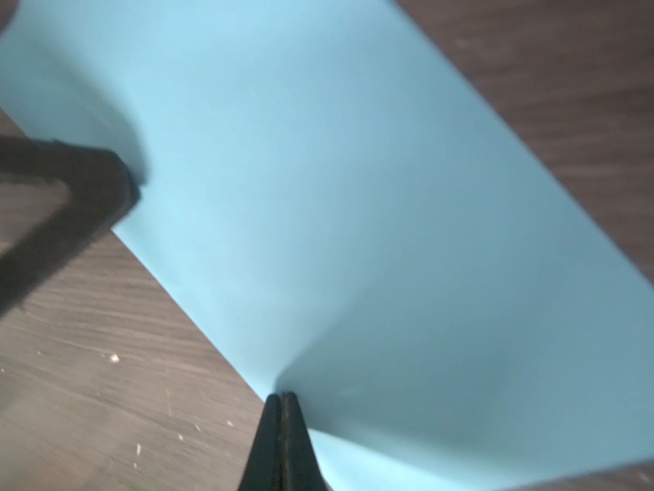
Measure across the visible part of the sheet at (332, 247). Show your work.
Real size ≈ 9.8 cm
Edges: (219, 351), (488, 105)
Apparent size = sqrt((488 - 219)^2 + (351 - 105)^2) = 365 px
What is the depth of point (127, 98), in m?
0.077
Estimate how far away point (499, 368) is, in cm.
6.5
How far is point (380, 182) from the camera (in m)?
0.062
